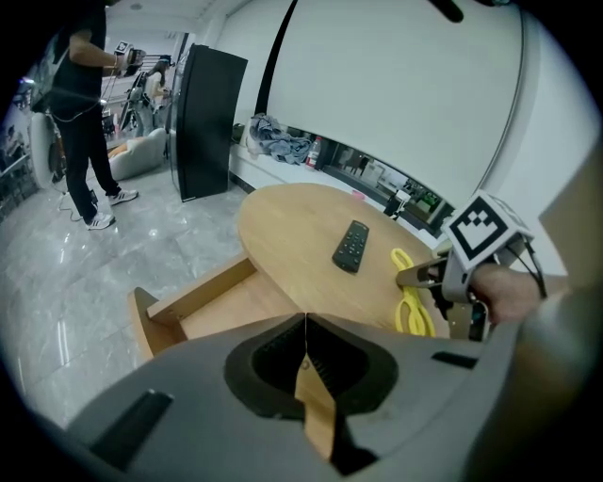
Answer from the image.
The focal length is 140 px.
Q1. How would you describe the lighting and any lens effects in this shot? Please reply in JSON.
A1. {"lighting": "bright indoor light", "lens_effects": "wide-angle fisheye distortion with dark corners"}

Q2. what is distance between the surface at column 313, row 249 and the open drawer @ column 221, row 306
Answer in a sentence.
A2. In the real scene, the surface at column 313, row 249 and the open drawer @ column 221, row 306 are separated by 19.1 centimetres, point to point.

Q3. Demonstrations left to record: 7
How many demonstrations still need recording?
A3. 7 demonstrations

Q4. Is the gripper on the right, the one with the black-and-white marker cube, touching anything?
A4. Yes, it is at the handles of a pair of yellow scissors.

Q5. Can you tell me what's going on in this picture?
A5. A fisheye view from a gripper shows a rounded wooden table with an open drawer, a black remote and yellow scissors on top, a second gripper at the right, and people in the room behind.

